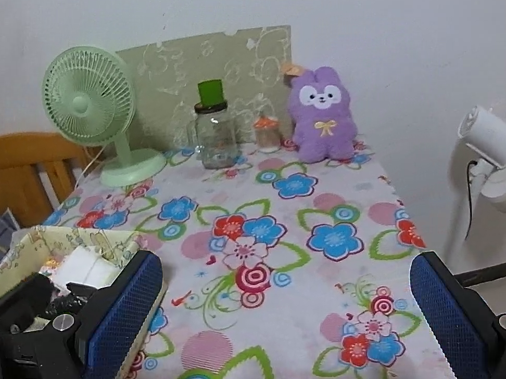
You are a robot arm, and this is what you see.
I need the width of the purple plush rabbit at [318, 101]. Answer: Around 12.5cm, I'd say.
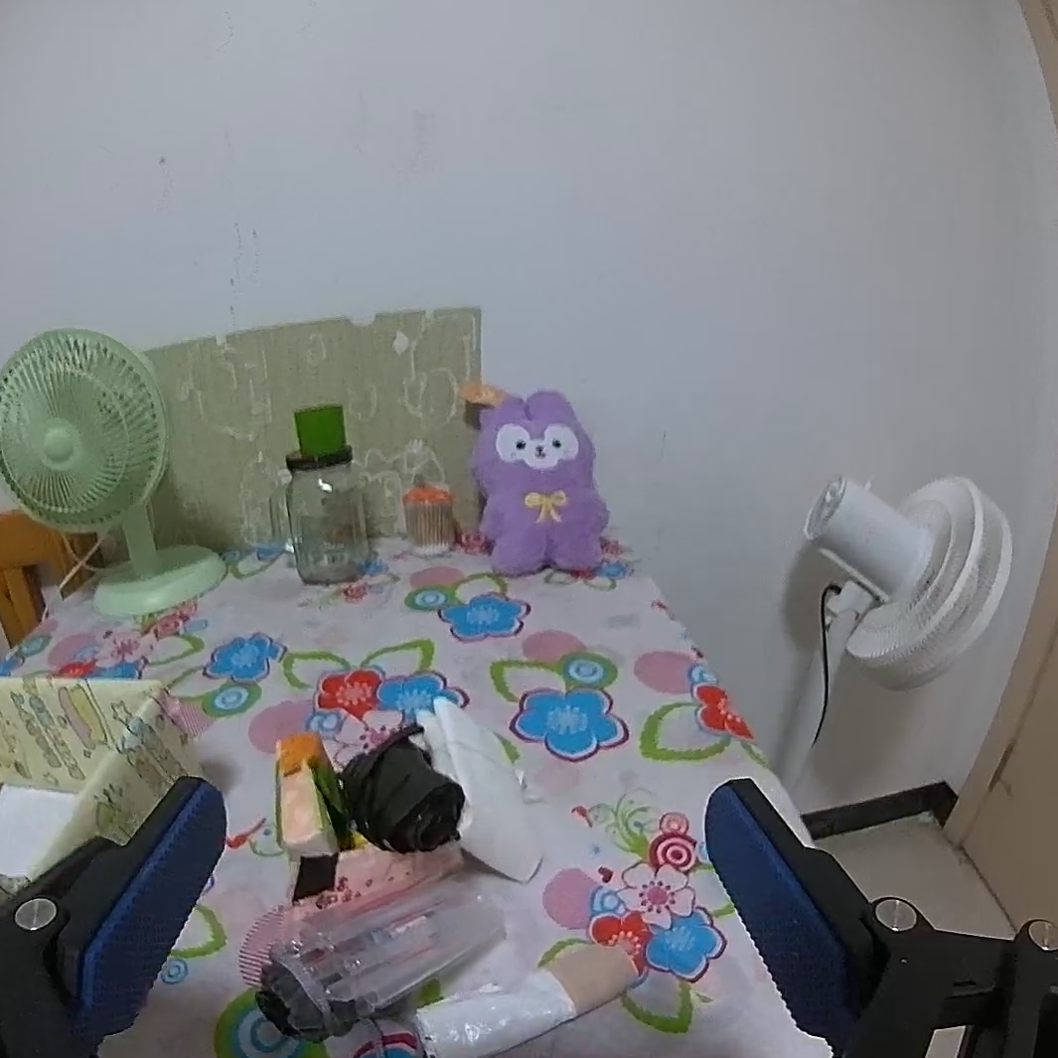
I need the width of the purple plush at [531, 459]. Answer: Around 12.1cm, I'd say.
